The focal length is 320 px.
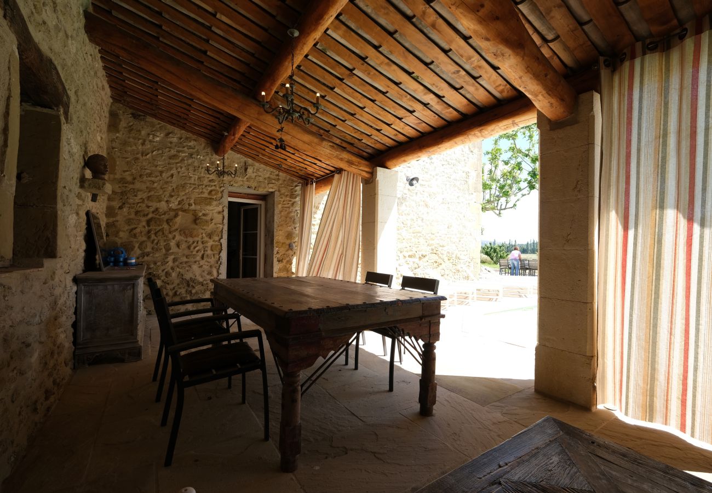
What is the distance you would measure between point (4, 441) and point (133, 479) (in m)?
0.59

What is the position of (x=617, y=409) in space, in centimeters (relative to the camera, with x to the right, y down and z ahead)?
(182, 113, 226)

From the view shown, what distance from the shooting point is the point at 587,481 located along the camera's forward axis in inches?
30.1

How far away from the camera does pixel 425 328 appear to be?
209 centimetres

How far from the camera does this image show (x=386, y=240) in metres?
4.52

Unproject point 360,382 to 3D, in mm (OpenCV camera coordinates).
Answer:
(34, 1136, 2719)

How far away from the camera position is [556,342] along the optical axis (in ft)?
8.04

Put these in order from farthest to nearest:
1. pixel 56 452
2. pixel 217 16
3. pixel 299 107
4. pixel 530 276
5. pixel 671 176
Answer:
1. pixel 530 276
2. pixel 299 107
3. pixel 217 16
4. pixel 671 176
5. pixel 56 452

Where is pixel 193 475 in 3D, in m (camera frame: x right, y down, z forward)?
(-0.77, 1.09, 1.54)

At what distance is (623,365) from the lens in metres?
2.20

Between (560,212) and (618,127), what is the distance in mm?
656

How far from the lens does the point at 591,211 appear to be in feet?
7.52

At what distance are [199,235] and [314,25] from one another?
407 centimetres

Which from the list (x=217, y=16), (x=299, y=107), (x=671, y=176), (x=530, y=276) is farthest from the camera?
(x=530, y=276)

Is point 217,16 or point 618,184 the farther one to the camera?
point 217,16

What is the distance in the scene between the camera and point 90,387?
2.50m

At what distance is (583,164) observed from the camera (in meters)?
2.32

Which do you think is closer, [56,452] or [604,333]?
[56,452]

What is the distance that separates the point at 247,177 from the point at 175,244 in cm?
171

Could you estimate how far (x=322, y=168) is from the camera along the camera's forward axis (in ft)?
18.3

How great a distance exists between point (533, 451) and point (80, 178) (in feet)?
12.5

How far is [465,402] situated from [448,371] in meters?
0.64

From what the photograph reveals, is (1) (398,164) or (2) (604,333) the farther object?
(1) (398,164)
